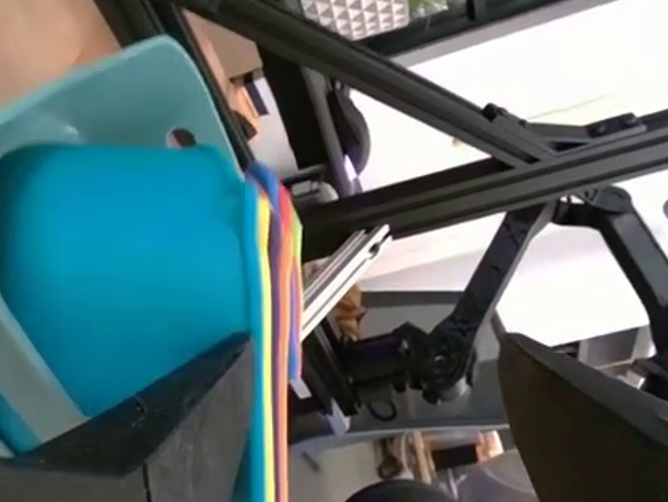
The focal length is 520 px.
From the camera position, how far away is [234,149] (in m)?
0.391

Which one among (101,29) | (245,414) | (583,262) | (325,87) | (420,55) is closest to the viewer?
(245,414)

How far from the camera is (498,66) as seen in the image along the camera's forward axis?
300.9 centimetres

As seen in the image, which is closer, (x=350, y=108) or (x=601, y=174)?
(x=601, y=174)

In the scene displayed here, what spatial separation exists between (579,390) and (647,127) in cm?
35.1

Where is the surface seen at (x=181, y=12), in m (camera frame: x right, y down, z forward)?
(-0.094, -0.147, 0.320)

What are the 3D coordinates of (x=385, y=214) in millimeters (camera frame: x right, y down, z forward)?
(39, -28, 394)

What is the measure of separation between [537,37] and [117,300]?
336.9 cm

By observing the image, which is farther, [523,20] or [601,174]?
[523,20]

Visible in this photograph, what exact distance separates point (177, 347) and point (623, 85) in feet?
11.393

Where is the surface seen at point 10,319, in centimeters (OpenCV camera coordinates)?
(-6.3, 1.3, 9.9)

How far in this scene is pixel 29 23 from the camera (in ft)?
0.678

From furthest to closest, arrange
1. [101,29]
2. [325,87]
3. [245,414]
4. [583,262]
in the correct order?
[583,262]
[325,87]
[101,29]
[245,414]

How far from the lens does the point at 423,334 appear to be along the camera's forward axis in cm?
59.2

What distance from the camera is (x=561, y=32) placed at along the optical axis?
2997 millimetres

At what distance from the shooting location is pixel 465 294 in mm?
606

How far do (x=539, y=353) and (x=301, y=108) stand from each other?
0.623 metres

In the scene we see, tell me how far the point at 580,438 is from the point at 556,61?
3.359 meters

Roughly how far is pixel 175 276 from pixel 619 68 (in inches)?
136.97

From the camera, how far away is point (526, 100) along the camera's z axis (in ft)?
9.849

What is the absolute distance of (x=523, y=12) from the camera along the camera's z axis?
3069 millimetres

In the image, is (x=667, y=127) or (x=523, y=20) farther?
(x=523, y=20)

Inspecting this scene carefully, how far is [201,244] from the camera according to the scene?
0.382ft
